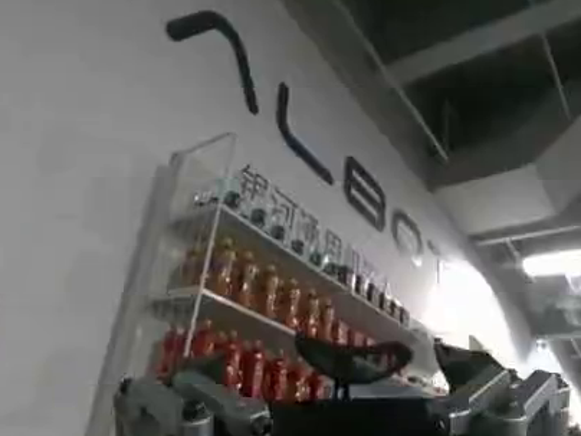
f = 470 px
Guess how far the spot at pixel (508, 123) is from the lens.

~141.0 centimeters

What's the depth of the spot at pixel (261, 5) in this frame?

~94.1 centimeters

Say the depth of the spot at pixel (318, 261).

~59.3 centimeters

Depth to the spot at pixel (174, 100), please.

~68.1 centimeters

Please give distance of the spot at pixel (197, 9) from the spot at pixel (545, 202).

~108.6 centimeters

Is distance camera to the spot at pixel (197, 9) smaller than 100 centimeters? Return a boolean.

True

